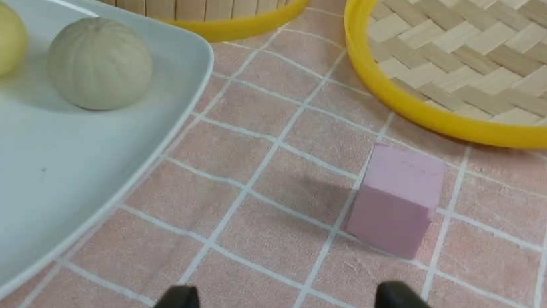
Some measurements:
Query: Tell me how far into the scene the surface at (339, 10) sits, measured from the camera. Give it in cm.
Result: About 45.8 cm.
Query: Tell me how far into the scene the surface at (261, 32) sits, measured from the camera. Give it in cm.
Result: About 41.6 cm.
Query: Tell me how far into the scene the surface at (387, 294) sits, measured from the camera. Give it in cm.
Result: About 10.8 cm.
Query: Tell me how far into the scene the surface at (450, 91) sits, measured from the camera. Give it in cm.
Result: About 38.3 cm.
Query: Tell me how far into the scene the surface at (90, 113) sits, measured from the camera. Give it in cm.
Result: About 32.0 cm.
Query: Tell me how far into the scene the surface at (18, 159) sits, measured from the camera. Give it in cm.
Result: About 28.9 cm.
